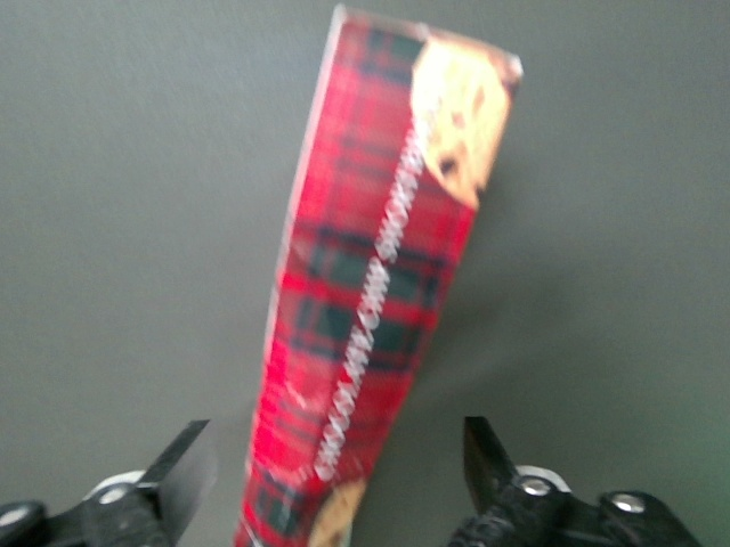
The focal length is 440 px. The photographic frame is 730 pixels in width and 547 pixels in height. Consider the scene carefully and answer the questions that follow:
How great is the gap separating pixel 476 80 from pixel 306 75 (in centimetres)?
9.1

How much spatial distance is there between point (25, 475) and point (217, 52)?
0.203 m

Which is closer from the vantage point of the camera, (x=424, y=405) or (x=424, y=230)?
(x=424, y=230)

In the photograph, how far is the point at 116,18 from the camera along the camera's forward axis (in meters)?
0.162

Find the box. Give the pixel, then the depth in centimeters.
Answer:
[376,286], 11.0 centimeters

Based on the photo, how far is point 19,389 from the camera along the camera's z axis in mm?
191

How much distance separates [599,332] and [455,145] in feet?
0.437

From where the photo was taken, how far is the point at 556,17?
0.165 meters

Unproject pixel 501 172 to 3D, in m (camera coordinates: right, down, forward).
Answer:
(0.054, -0.043, 0.178)

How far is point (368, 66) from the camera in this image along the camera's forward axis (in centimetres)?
9.9

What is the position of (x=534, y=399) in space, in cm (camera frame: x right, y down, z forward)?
(7.4, 5.4, 19.8)

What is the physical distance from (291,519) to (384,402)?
46 millimetres

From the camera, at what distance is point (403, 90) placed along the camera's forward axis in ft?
0.320

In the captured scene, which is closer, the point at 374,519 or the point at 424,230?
the point at 424,230

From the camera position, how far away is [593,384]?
0.196 meters

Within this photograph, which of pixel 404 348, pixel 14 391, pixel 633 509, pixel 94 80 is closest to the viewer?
pixel 633 509

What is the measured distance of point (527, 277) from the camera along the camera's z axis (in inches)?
7.31

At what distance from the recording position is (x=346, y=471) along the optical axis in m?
0.127
